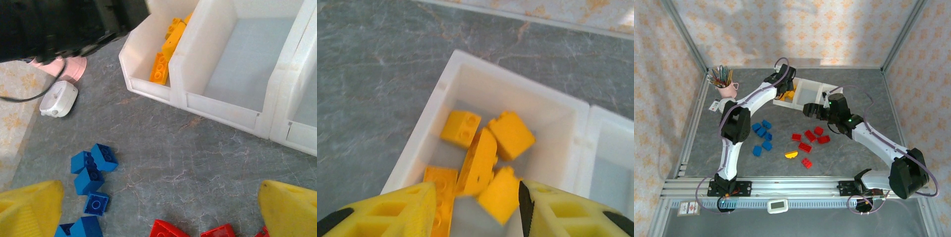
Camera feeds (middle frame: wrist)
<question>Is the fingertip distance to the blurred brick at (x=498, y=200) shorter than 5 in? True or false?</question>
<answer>true</answer>
